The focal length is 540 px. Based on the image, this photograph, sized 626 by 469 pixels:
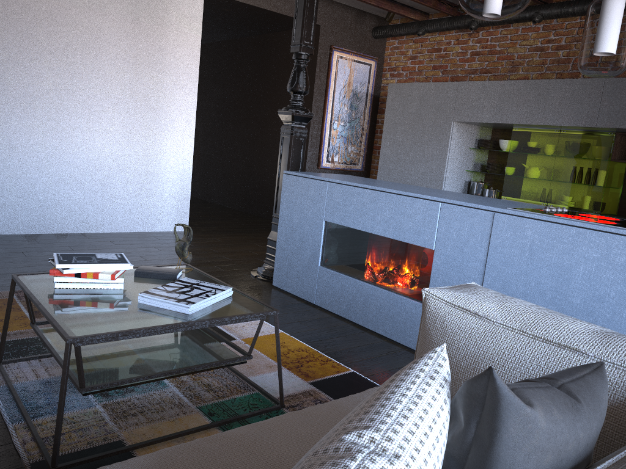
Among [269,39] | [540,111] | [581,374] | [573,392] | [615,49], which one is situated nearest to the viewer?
[573,392]

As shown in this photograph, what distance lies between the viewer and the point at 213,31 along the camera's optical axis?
7396 millimetres

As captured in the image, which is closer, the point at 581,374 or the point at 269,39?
the point at 581,374

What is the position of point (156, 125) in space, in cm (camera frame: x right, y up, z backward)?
(-153, 111, -532)

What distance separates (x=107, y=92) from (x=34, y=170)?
95cm

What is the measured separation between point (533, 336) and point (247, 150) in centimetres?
657

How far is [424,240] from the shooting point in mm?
2836

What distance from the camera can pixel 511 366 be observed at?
1344 mm

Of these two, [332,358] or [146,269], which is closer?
[146,269]

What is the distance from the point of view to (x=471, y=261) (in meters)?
2.63

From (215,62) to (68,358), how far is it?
732 centimetres

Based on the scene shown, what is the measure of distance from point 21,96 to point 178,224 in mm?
3012

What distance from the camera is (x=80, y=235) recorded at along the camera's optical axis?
496 centimetres

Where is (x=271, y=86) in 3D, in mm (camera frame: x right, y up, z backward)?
(-549, 1991, -7112)

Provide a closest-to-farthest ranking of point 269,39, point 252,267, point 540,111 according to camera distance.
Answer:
1. point 252,267
2. point 540,111
3. point 269,39

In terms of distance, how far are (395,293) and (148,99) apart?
11.2 ft

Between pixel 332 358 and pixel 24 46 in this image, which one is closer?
pixel 332 358

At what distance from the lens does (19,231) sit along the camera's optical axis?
4.74 m

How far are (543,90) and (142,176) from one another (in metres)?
3.79

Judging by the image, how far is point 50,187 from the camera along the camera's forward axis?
4.82m

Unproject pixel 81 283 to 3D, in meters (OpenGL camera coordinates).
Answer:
(-0.88, -0.17, -2.06)

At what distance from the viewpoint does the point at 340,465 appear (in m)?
0.58

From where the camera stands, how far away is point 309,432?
4.08ft
